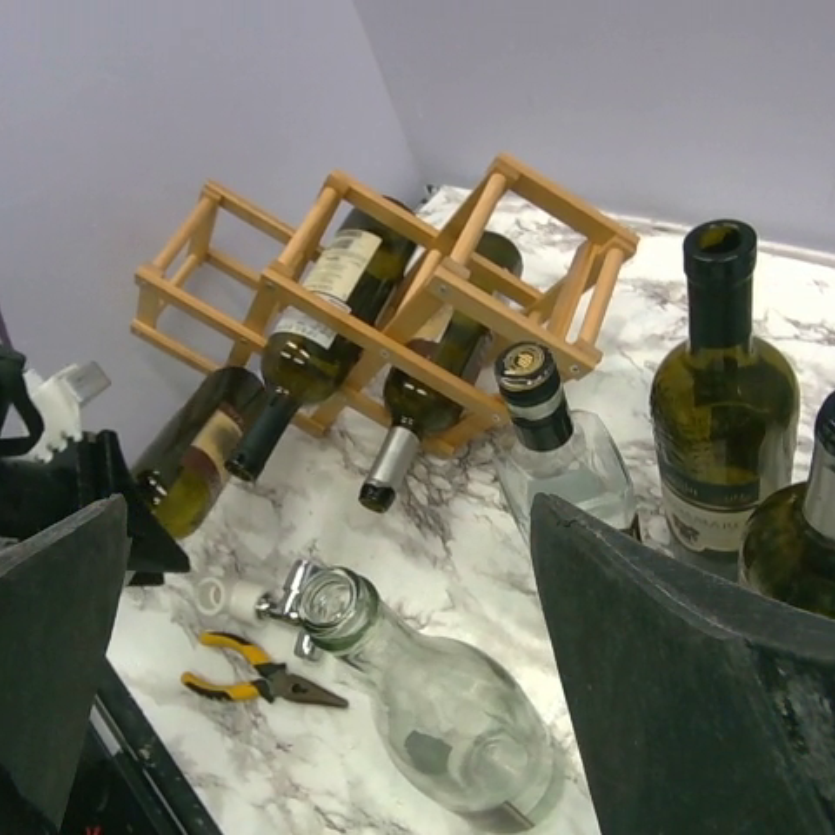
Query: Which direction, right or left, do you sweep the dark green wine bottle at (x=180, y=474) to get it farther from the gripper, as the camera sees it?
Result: left
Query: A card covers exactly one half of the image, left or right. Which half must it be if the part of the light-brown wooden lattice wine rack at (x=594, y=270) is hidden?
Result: right
